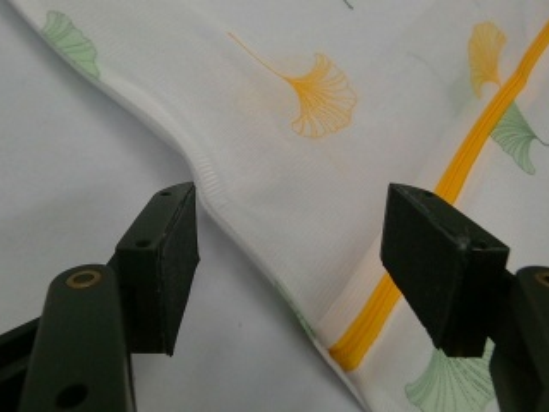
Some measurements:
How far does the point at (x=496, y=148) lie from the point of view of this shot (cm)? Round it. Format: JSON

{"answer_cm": 22}

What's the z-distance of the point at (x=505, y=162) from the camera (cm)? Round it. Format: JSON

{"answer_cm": 22}

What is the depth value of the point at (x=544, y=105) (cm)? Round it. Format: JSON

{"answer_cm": 25}

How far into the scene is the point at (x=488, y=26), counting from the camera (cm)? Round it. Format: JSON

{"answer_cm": 25}

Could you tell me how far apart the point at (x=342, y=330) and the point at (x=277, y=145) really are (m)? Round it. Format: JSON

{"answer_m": 0.08}

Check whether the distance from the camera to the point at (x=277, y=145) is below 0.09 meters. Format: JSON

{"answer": false}

